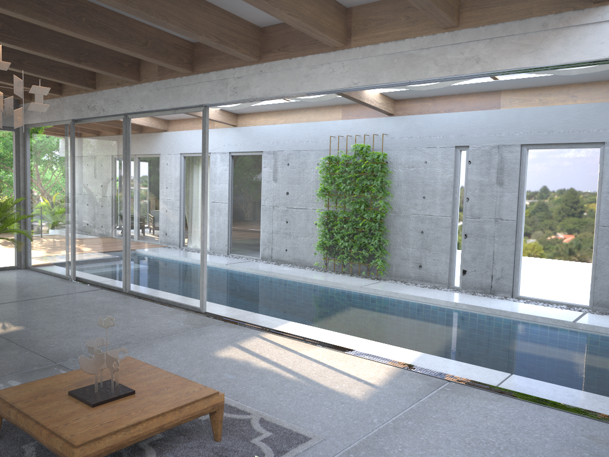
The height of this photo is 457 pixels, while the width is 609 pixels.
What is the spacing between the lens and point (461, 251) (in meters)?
9.10

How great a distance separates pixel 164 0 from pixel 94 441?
3914mm

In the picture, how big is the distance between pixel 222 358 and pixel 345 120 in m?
6.45

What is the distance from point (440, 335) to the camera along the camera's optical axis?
6547 mm

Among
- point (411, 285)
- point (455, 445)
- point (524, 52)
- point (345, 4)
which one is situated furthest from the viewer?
point (411, 285)

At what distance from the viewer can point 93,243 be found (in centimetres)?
876

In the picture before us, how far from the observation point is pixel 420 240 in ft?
31.3

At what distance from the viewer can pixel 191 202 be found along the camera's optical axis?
7140mm

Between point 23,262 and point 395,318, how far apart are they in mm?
7260

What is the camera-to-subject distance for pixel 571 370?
17.7ft

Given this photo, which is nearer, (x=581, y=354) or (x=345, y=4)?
(x=345, y=4)

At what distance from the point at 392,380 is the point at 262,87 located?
11.5ft

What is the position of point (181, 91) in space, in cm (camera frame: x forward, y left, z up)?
(695, 163, 181)

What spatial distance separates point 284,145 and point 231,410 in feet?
26.6

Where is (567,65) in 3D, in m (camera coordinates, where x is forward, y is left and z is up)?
(4.10, -2.05, 1.27)

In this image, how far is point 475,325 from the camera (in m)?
7.06

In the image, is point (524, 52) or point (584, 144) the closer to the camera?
point (524, 52)

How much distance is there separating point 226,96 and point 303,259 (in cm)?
545

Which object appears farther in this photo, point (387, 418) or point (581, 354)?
point (581, 354)

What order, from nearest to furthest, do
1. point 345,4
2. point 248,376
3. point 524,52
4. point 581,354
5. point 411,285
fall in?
1. point 524,52
2. point 248,376
3. point 345,4
4. point 581,354
5. point 411,285

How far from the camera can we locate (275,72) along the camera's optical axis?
5.90m

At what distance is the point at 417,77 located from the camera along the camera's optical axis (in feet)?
15.8

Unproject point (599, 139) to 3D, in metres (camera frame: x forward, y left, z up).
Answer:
(7.69, -4.30, 1.30)
